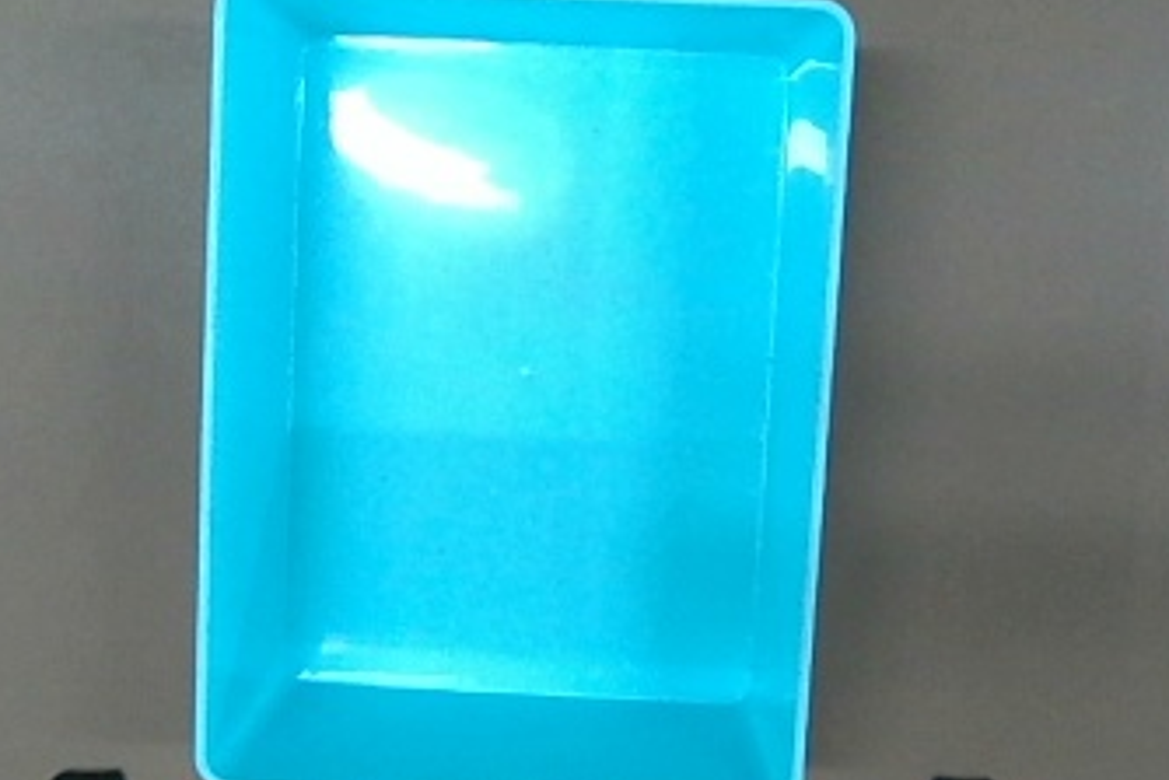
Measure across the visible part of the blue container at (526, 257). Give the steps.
Physical size: about 24.5 cm
Edge pixels: (204, 379), (826, 409)
Size in the image = sqrt((826 - 204)^2 + (409 - 379)^2) = 623 px
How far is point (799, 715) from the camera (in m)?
0.542
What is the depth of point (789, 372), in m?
0.588
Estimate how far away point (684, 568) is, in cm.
63.1
